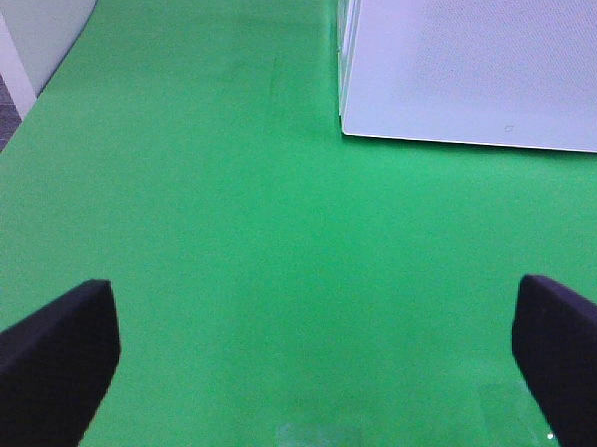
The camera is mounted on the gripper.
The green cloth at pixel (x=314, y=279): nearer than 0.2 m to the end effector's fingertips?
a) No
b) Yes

a)

